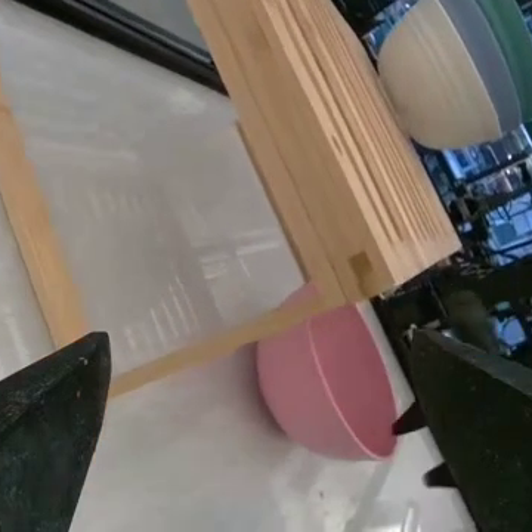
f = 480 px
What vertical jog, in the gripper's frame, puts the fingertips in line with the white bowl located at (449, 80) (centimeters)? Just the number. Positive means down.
-7.0
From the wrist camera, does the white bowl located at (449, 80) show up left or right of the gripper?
right
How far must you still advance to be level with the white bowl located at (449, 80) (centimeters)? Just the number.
34.0
